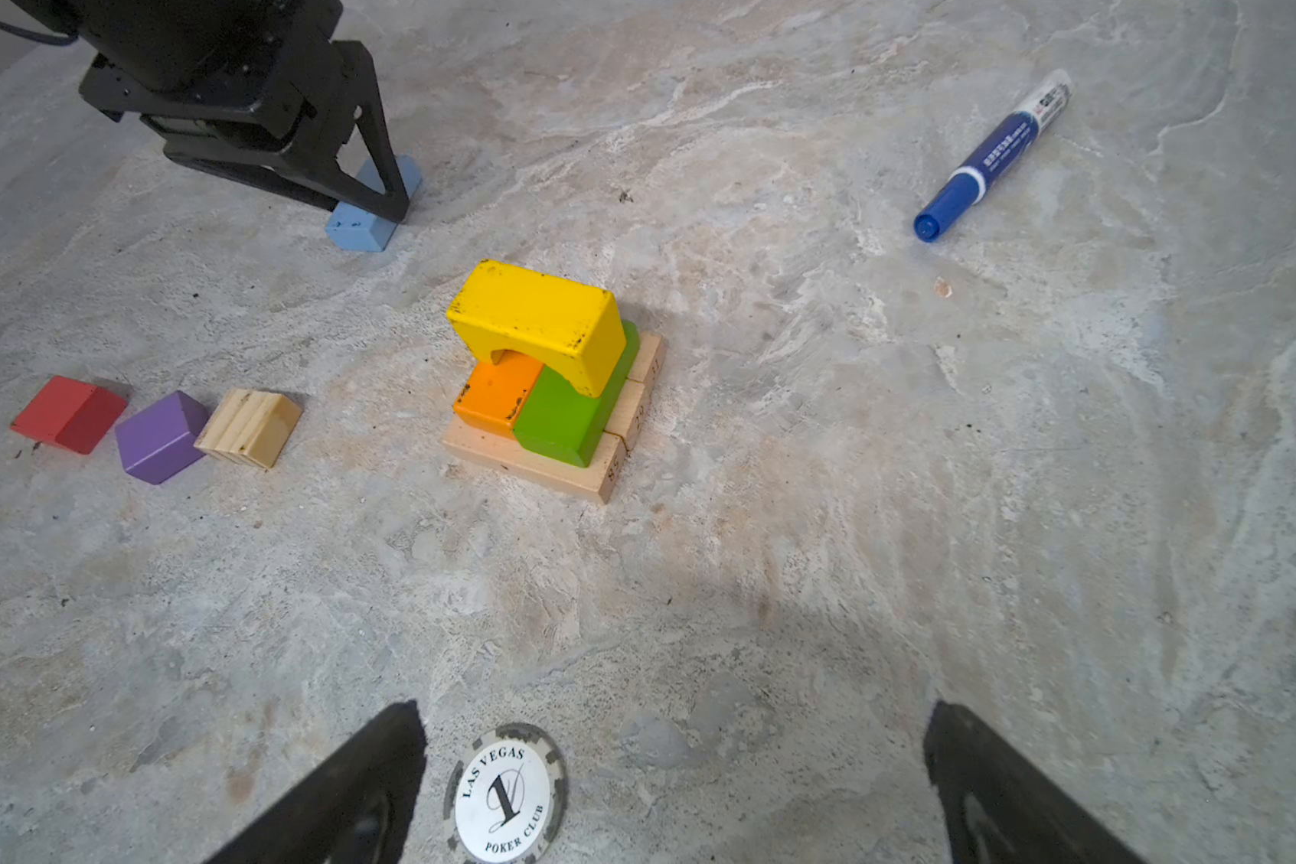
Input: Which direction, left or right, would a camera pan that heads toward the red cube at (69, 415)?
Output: Left
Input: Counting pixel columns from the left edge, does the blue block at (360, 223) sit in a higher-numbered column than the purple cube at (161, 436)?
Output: Yes
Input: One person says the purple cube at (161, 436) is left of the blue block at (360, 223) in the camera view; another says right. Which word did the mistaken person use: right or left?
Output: Right
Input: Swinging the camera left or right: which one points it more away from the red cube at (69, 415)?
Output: Right
